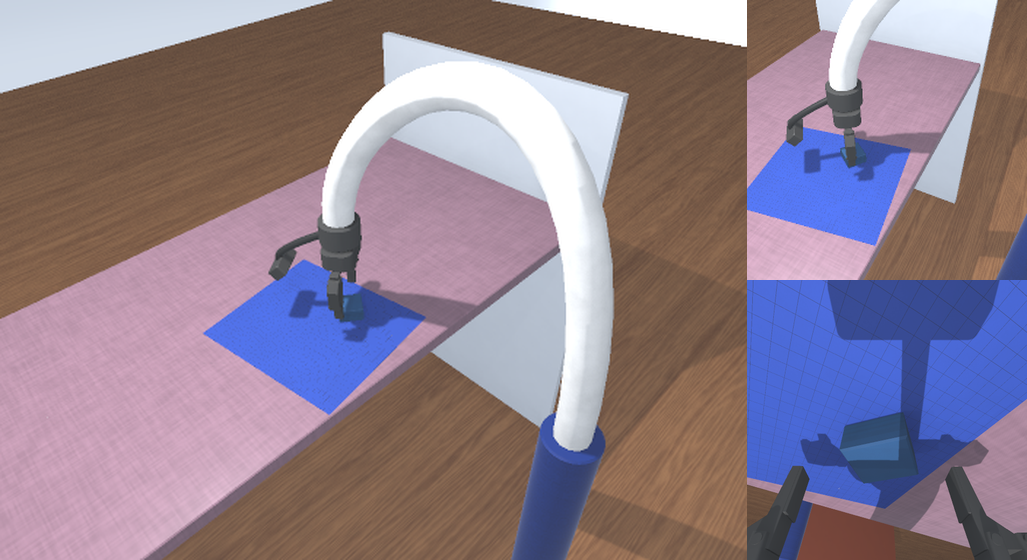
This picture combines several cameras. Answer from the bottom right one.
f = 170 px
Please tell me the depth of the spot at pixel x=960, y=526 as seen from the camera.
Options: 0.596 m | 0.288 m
0.288 m

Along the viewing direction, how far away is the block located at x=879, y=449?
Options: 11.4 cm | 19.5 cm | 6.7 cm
11.4 cm

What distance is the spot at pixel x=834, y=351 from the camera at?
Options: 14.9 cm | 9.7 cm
9.7 cm

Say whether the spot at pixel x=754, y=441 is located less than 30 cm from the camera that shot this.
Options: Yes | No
Yes

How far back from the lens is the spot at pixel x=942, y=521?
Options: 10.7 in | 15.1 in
10.7 in

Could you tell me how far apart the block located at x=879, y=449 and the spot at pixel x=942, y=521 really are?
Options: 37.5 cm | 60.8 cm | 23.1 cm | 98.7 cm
23.1 cm

